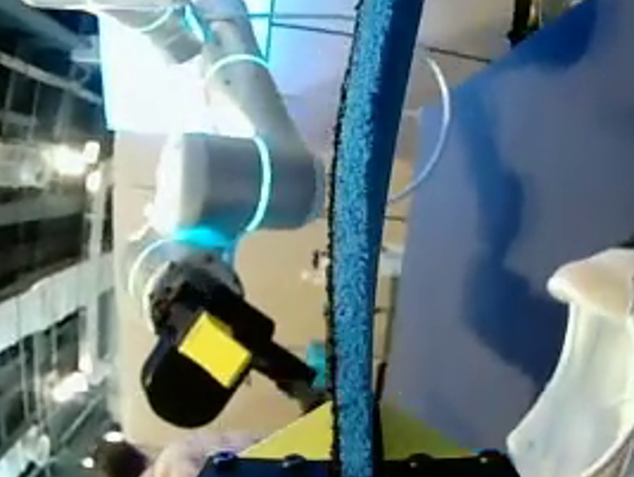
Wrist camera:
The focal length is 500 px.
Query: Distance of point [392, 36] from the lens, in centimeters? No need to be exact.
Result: about 7cm
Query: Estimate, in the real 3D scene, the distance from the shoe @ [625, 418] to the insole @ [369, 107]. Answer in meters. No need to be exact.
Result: about 0.22m
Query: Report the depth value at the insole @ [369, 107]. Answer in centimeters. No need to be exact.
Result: about 7cm
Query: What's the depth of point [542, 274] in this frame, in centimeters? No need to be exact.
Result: about 47cm
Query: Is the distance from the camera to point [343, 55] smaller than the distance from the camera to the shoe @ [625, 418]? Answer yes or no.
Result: no
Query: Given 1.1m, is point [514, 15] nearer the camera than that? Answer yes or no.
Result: no
